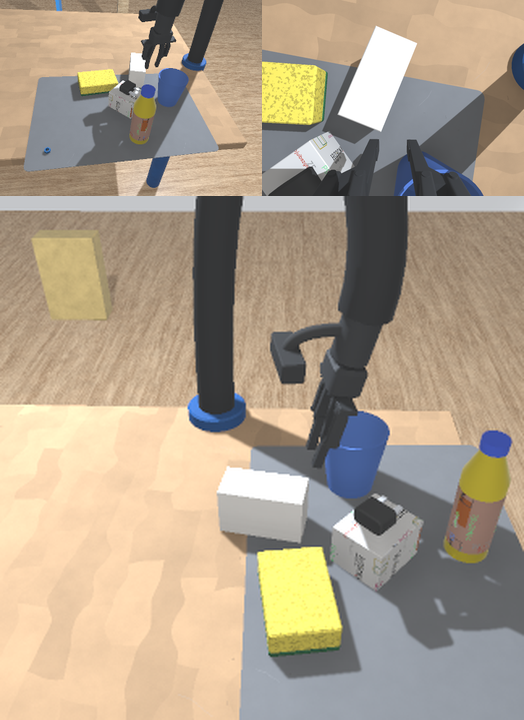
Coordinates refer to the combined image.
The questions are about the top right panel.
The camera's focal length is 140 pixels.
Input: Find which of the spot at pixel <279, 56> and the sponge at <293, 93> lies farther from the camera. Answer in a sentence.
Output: My answer is the spot at pixel <279, 56>.
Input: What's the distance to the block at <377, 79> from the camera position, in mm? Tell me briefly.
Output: Estimated at 151 millimetres.
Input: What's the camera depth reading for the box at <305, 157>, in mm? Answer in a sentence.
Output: It's roughly 153 millimetres from the lens.
